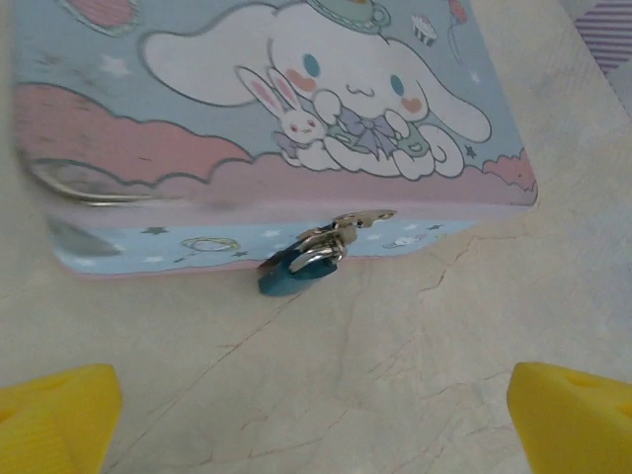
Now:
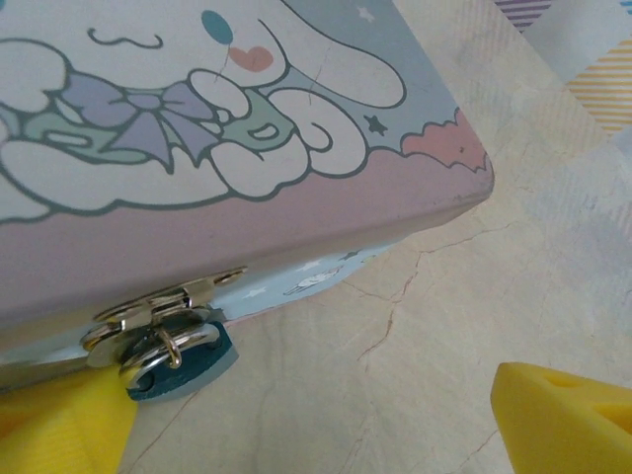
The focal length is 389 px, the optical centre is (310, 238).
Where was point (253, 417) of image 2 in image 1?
[349, 304]
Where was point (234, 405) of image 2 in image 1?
[339, 293]
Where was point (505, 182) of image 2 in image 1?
[554, 201]
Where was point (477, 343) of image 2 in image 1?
[502, 311]
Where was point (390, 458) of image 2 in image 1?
[427, 359]
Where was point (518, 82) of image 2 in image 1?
[589, 120]
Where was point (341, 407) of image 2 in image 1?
[401, 317]
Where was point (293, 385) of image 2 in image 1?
[374, 294]
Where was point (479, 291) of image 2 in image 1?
[512, 277]
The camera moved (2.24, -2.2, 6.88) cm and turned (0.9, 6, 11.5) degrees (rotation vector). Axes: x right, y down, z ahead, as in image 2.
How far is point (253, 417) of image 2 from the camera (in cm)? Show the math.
In image 1: (349, 304)
Lens distortion: small
With the camera's turn undone = (349, 304) rotated by (-0.9, -6, -11.5) degrees = (321, 305)
Shift in y = 305 − 417 = -112 px
Pixels from centre = 305 − 238 = 67 px
Depth = (focal length × move down − pixels from centre × move ahead) / shift = (389 × (-2.2) − 67 × 6.88) / (-112) = (-855.8 − 460.96) / (-112) = -1316.76 / (-112) = 11.8 cm
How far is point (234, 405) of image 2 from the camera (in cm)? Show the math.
In image 1: (339, 293)
Lens distortion: small
With the camera's turn undone = (339, 293) rotated by (-0.9, -6, -11.5) degrees = (309, 296)
Shift in y = 296 − 405 = -109 px
Pixels from centre = 296 − 238 = 58 px
Depth = (focal length × move down − pixels from centre × move ahead) / shift = (389 × (-2.2) − 58 × 6.88) / (-109) = (-855.8 − 399.04) / (-109) = -1254.84 / (-109) = 11.5 cm
